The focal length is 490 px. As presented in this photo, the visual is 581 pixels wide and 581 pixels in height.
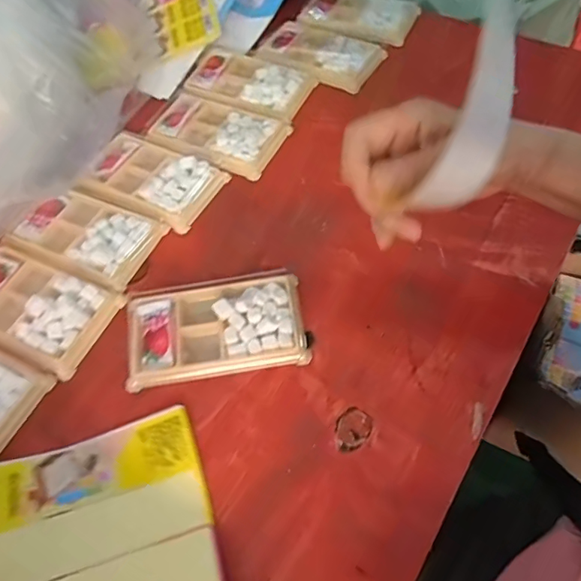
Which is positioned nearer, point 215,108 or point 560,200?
point 560,200

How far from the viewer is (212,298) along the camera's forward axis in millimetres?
398

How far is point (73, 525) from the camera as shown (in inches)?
12.47

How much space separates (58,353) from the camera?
1.261 ft

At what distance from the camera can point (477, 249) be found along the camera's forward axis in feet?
1.37

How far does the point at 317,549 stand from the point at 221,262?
0.782 ft

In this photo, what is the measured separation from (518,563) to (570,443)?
1.289 ft

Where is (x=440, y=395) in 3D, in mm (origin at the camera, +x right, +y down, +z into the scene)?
(108, 75, 353)

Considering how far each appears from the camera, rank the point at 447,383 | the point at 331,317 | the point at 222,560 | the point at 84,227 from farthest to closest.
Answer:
1. the point at 84,227
2. the point at 331,317
3. the point at 447,383
4. the point at 222,560

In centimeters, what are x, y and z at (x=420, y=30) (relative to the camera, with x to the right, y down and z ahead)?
(14.8, -29.5, 55.7)

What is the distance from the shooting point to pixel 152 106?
547 millimetres

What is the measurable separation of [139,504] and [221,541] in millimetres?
62

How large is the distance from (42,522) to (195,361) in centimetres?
14.2

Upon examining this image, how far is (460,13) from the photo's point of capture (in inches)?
25.94

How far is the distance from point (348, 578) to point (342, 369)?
13.6 centimetres

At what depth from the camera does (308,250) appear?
0.43 meters

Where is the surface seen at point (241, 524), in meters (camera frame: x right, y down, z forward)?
(-0.032, 0.151, 0.316)

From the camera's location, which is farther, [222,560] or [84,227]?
[84,227]

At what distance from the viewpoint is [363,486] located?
1.077 ft

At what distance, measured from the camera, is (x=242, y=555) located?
304 mm

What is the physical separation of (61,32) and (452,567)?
0.57 metres

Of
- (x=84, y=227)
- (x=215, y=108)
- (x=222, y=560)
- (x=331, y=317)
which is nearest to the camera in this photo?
(x=222, y=560)

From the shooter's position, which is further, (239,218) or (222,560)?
(239,218)
